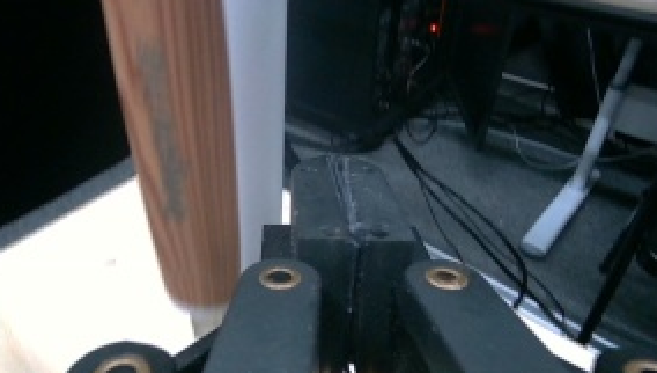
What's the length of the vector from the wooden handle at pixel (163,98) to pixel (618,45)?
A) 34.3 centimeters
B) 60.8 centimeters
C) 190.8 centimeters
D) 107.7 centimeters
C) 190.8 centimeters
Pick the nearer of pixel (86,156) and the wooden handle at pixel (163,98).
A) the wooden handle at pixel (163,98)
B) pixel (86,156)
A) the wooden handle at pixel (163,98)
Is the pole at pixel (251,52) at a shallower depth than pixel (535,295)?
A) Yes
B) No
A) Yes
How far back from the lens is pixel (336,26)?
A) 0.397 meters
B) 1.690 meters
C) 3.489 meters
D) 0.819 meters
B) 1.690 meters
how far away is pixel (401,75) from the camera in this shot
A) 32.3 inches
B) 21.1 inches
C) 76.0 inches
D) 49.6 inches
C) 76.0 inches
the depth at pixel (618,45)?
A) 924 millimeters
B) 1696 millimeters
B) 1696 millimeters
